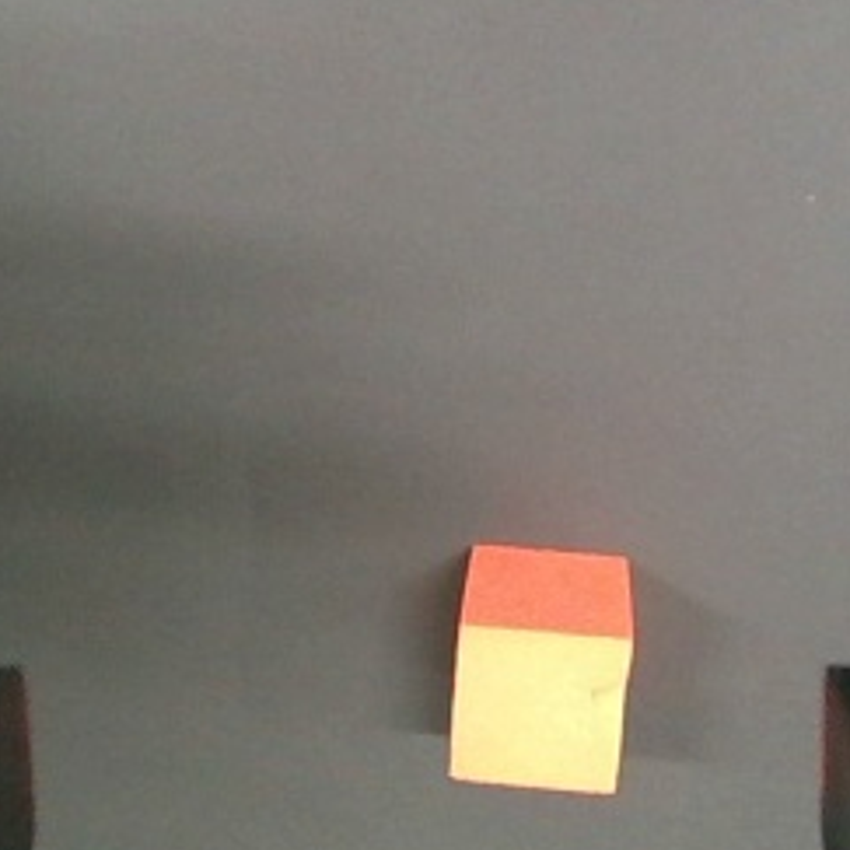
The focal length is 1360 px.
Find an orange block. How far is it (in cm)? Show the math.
Location: (543, 634)
Edges: (532, 784), (554, 551)
Size in the image = sqrt((554 - 532)^2 + (784 - 551)^2) = 234 px
Actual size ≈ 8.3 cm
Distance from the camera = focal length * actual size / size in the image = 1360 * 8.3 / 234 = 48.2 cm
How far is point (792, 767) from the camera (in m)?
0.537
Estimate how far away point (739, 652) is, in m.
0.526
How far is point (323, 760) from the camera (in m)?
0.549
